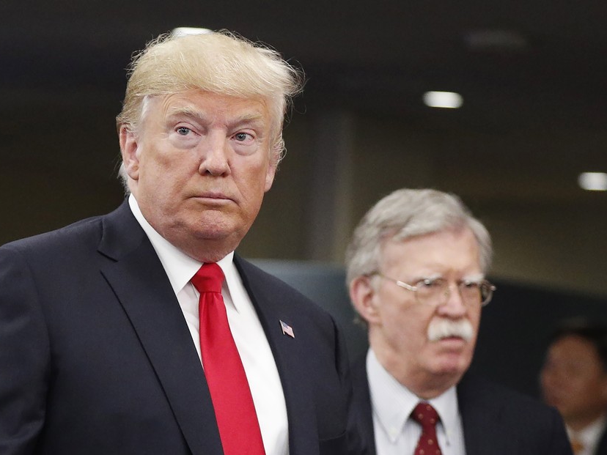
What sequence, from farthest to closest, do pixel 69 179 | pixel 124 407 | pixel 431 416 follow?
pixel 69 179
pixel 431 416
pixel 124 407

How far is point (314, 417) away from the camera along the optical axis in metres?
3.59

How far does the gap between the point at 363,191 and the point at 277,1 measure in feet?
6.93

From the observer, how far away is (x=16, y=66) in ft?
28.3

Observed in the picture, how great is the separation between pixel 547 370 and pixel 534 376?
2.35ft

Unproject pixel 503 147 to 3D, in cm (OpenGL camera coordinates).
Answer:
(109, 44, -1032)

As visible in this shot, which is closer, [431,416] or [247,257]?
[431,416]

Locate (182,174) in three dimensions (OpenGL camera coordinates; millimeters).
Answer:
(-216, 95, -3374)

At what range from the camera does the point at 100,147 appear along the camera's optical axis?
8.80 meters

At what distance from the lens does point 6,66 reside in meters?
8.57

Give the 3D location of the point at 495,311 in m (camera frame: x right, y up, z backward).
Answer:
(1.04, -0.45, -10.18)

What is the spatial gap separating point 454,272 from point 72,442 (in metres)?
2.78

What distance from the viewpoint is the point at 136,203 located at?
3.56 meters

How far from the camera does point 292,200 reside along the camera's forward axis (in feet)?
31.6

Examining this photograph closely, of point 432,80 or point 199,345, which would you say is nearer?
point 199,345

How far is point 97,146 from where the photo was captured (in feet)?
28.9

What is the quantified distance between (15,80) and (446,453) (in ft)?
12.7

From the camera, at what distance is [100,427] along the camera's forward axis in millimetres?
3021

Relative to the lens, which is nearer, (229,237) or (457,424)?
(229,237)

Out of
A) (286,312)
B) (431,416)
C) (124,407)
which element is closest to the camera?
(124,407)

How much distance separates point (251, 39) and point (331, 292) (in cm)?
129

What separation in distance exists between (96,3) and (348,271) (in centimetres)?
229

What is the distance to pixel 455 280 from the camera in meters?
5.68
